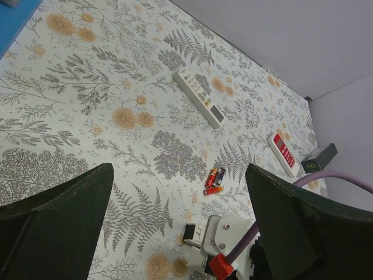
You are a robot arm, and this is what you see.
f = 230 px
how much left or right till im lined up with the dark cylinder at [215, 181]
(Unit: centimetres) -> 6.6 centimetres to the right.
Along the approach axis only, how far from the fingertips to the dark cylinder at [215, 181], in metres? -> 0.147 metres.
